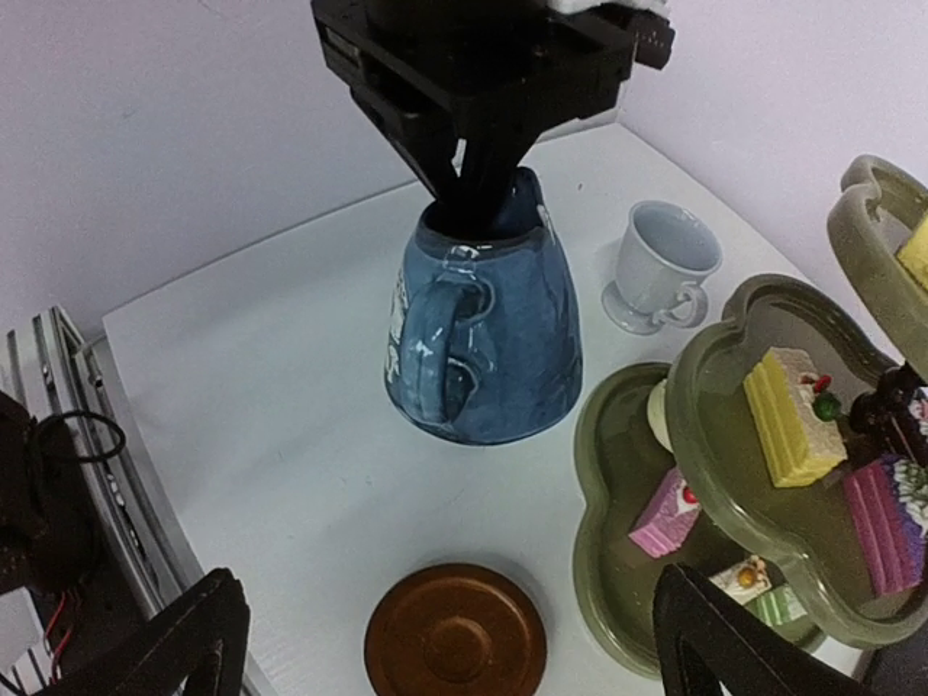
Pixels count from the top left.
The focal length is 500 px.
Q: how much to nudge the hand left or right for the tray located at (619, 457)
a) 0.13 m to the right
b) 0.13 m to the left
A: a) 0.13 m to the right
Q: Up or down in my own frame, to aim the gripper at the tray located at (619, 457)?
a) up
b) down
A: b) down
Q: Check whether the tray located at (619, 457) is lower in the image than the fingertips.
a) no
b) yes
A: a) no
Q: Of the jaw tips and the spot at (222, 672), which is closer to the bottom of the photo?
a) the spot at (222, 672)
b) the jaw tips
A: a) the spot at (222, 672)
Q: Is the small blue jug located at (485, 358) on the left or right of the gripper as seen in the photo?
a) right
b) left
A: a) right
